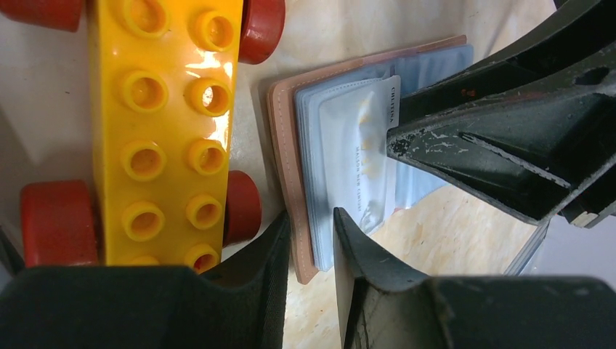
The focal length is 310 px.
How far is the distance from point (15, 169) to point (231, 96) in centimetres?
5.9

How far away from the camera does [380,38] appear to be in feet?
0.517

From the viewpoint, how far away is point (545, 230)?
676mm

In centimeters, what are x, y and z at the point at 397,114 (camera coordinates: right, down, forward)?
(4.5, -3.2, 16.8)

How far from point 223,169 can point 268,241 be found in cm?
2.8

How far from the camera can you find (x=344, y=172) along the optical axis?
0.502 feet

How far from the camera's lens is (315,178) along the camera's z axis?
0.466 ft

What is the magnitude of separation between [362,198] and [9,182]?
0.453 ft

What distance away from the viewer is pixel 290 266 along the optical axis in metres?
0.165

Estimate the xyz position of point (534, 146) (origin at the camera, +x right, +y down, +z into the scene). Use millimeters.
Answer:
(95, -12, 133)

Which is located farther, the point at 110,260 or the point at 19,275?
the point at 110,260

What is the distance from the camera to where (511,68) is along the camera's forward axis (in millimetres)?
144

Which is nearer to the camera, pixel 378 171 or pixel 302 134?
pixel 302 134

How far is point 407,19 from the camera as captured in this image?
6.59 inches

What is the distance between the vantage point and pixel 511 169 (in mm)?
143

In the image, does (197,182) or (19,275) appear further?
(197,182)

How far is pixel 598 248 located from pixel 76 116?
0.838 meters
